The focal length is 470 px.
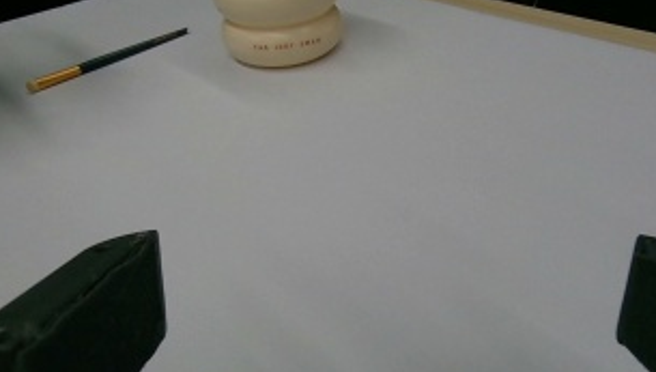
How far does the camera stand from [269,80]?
0.374 meters

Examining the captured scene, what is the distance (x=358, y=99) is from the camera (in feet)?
1.110

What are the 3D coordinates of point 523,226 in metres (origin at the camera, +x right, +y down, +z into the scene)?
(0.097, 0.020, 0.227)

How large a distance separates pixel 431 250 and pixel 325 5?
23.6 centimetres

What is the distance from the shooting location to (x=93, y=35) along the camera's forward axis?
1.599 feet

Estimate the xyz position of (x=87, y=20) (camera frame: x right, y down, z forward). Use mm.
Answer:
(-263, -181, 528)

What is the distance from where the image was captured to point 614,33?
438mm

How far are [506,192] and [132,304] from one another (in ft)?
0.705

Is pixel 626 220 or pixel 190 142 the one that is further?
pixel 190 142

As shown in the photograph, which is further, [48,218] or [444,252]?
[48,218]

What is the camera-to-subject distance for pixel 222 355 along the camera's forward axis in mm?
190

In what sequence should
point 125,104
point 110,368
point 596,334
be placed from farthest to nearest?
point 125,104 → point 596,334 → point 110,368

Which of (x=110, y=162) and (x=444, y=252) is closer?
(x=444, y=252)

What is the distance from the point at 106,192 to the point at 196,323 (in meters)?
0.124

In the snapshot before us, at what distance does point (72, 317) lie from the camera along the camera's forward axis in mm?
63

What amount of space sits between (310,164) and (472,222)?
10.3 centimetres

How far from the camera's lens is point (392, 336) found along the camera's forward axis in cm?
18.8

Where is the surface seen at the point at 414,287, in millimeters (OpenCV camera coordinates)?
(39, 45, 206)

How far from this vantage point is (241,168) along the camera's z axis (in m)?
0.288

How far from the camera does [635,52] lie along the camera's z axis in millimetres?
356

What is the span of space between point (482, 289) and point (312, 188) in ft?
0.361

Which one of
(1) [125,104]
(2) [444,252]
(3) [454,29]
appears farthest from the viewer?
(3) [454,29]

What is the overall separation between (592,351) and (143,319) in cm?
16.8
